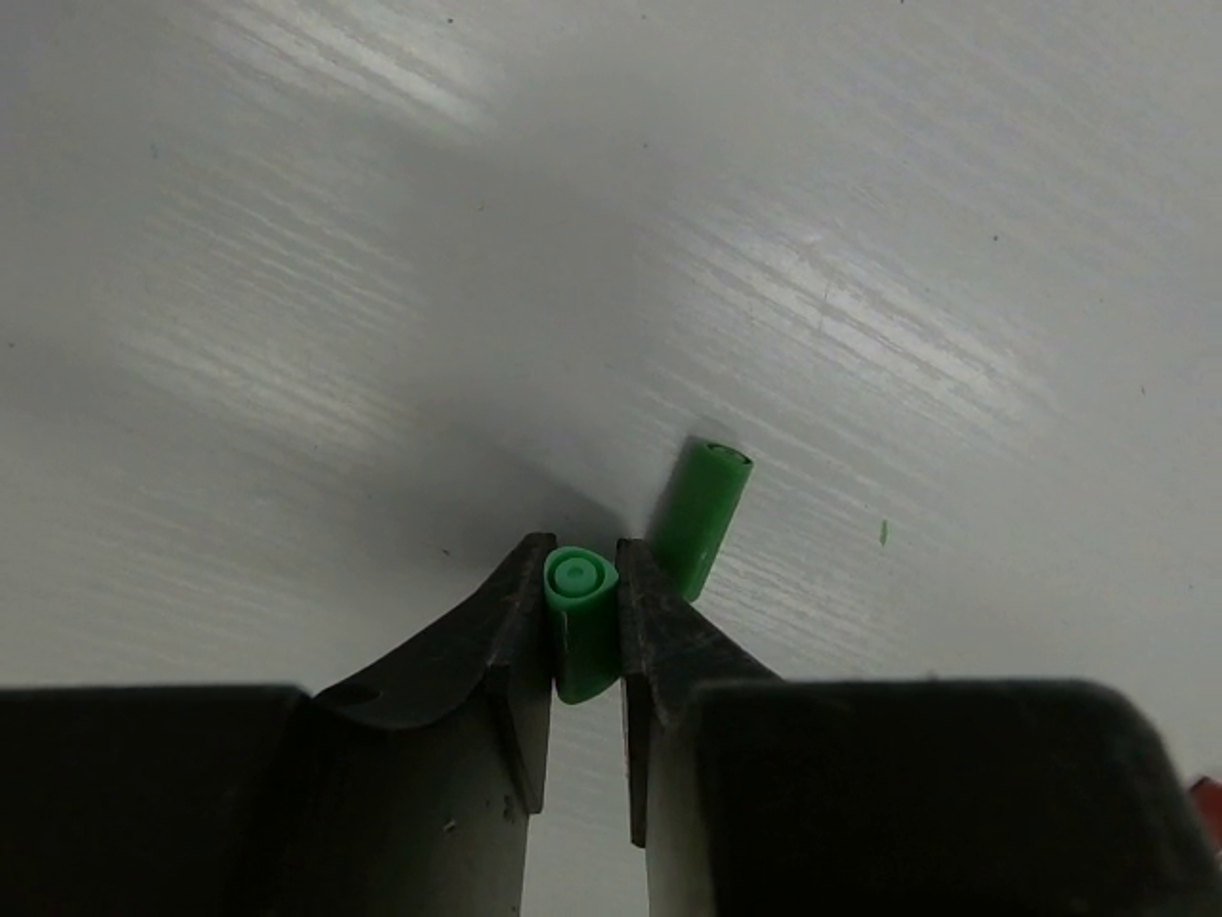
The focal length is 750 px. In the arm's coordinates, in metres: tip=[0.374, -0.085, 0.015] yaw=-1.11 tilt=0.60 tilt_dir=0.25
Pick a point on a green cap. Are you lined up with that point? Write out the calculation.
Green cap: pixel (579, 608)
Where the gripper would land if it went straight down: (587, 550)
Error right in the picture ≈ -0.004 m
Error up in the picture ≈ 0.004 m
Picture right, in the arm's axes = (cos(yaw), sin(yaw)) = (cos(-1.11), sin(-1.11)) = (0.445, -0.896)
Picture up, in the arm's axes = (-sin(yaw), cos(yaw)) = (0.896, 0.445)
Move = error right · picture right + error up · picture up = -0.004 · (0.445, -0.896) + 0.004 · (0.896, 0.445) = (0.002, 0.005) m
New position = tip + move = (0.374, -0.085) + (0.002, 0.005) = (0.376, -0.080) m
Distance to move = √(0.002² + 0.005²) = 0.005 m
Lined up (within 0.02 m)? 0.005 < 0.02, so yes
